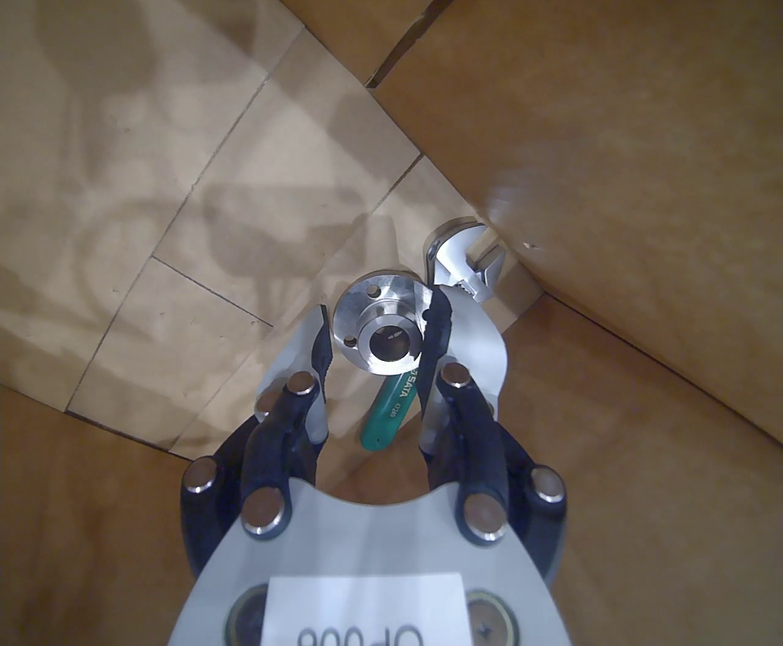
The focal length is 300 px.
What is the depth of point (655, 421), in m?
0.10
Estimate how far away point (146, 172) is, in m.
0.11
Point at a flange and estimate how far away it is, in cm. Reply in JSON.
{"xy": [358, 306], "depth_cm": 14.0}
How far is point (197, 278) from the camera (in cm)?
13.5
